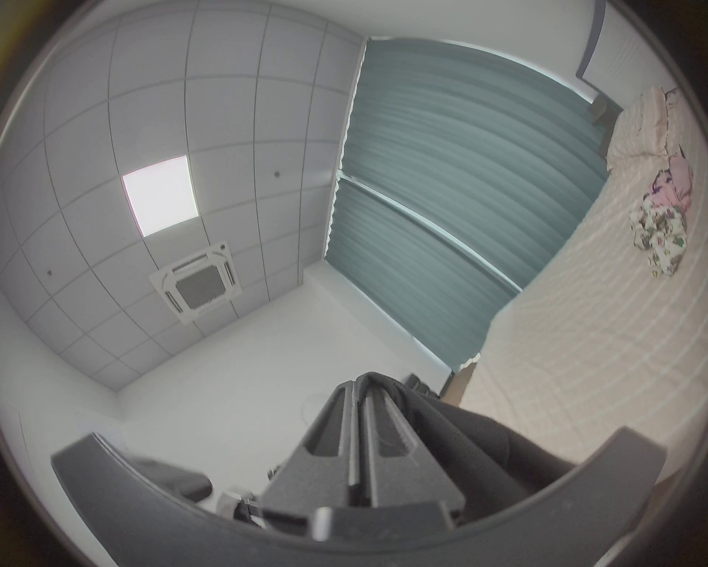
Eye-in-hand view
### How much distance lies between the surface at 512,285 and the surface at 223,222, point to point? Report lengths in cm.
303.1

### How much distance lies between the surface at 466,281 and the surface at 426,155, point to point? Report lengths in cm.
138.7

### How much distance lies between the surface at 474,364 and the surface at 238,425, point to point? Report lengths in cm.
316.6

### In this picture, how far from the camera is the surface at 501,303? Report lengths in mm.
1694

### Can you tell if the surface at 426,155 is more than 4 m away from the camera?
no

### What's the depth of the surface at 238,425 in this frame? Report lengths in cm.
184.3

